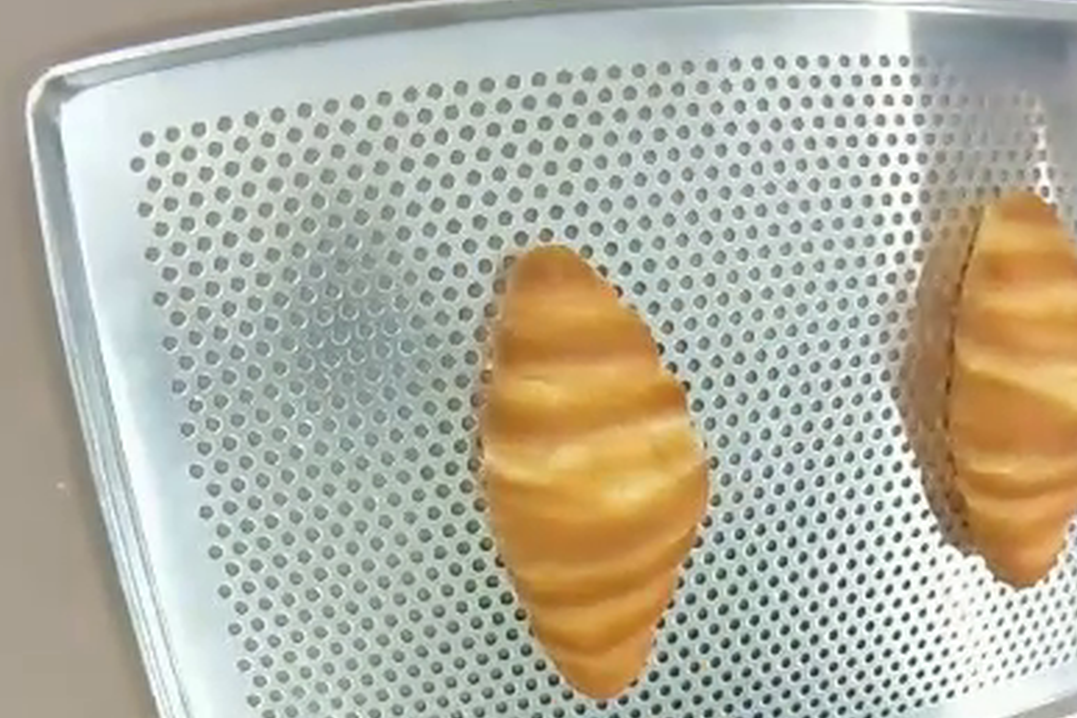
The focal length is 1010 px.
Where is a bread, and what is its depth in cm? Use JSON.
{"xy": [596, 468], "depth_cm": 28.5}
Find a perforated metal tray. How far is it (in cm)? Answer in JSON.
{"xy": [293, 204], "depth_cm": 29.4}
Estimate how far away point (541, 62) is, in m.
0.292
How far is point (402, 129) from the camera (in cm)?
29.0
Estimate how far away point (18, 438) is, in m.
0.298
